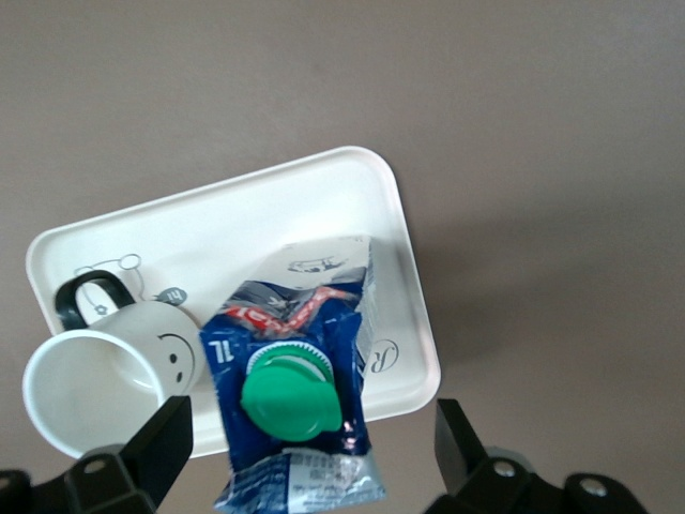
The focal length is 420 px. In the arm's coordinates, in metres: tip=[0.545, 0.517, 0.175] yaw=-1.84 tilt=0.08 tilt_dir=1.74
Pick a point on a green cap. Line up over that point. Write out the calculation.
Green cap: pixel (289, 398)
Where the gripper would land: (317, 409)
Error right in the picture ≈ -0.004 m
Error up in the picture ≈ 0.020 m
Picture right, in the arm's axes = (cos(yaw), sin(yaw)) = (cos(-1.84), sin(-1.84)) = (-0.266, -0.964)
Picture up, in the arm's axes = (-sin(yaw), cos(yaw)) = (0.964, -0.266)
Move = error right · picture right + error up · picture up = -0.004 · (-0.266, -0.964) + 0.020 · (0.964, -0.266) = (0.020, -0.001) m
Target = tip + move = (0.545, 0.517) + (0.020, -0.001) = (0.565, 0.516) m
Length of the move = √(0.020² + (-0.001)²) = 0.02002 m
Lined up before moving (within 0.02 m)? 0.02002 ≥ 0.02, so no
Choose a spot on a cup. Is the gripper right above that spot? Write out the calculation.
Cup: pixel (101, 377)
Where the gripper would land: (317, 409)
Error right in the picture ≈ -0.197 m
Error up in the picture ≈ -0.057 m (as if seen from straight overhead; perspective puts the point's pixel above the landing spot)
Picture right, in the arm's axes = (cos(yaw), sin(yaw)) = (cos(-1.84), sin(-1.84)) = (-0.266, -0.964)
Picture up, in the arm's axes = (-sin(yaw), cos(yaw)) = (0.964, -0.266)
Move = error right · picture right + error up · picture up = -0.197 · (-0.266, -0.964) + (-0.057) · (0.964, -0.266) = (-0.003, 0.205) m
Target = tip + move = (0.545, 0.517) + (-0.003, 0.205) = (0.542, 0.722) m
Length of the move = √((-0.003)² + 0.205²) = 0.205 m
Lined up (within 0.02 m)? 0.205 ≥ 0.02, so no
